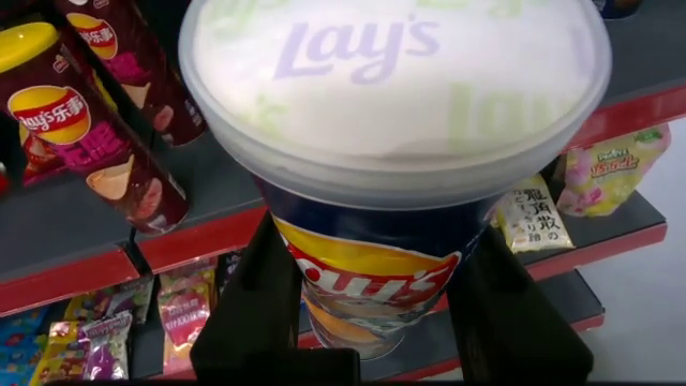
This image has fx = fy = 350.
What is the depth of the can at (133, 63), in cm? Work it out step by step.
Actual size ≈ 6.2 cm
Endpoints: (115, 78), (158, 44)
Size in pixels = √((158 − 115)² + (78 − 44)²) = 55 px
Distance = focal length × actual size / size in pixels = 350 × 6.2 / 55 = 39.5 cm
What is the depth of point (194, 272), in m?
0.830
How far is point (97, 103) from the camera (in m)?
0.285
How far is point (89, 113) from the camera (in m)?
0.280
